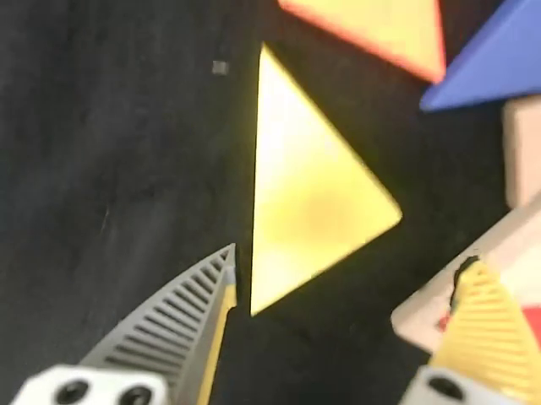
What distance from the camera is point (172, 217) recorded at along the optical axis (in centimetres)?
13.8

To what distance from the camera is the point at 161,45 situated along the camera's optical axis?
109 mm

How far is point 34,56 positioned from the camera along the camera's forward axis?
11.2 cm

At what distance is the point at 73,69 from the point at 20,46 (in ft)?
0.051

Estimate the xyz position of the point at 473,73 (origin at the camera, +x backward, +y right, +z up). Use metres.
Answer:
(-0.102, 0.056, 0.033)

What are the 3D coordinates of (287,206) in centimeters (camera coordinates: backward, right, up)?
(-12.9, 0.9, -0.3)

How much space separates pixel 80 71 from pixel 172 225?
58 mm

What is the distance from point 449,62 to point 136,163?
9.9cm

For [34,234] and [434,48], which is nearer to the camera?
[434,48]

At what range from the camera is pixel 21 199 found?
137 mm

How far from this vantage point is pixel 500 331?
0.295 feet

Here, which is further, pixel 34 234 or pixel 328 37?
pixel 34 234

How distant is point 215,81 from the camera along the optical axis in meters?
0.113

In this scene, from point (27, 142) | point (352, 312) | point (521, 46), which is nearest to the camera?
point (521, 46)

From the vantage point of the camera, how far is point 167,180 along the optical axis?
0.131 m

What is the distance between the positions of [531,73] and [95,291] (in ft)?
0.546

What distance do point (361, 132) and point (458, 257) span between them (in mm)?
62

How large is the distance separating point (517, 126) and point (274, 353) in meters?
0.129

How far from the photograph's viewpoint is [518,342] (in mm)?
86

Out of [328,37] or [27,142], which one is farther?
[27,142]

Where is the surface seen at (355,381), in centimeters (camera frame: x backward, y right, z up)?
(-17.9, 4.3, -8.6)

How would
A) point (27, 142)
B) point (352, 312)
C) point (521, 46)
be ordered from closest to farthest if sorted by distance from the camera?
1. point (521, 46)
2. point (27, 142)
3. point (352, 312)

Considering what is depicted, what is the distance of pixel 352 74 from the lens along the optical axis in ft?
0.361
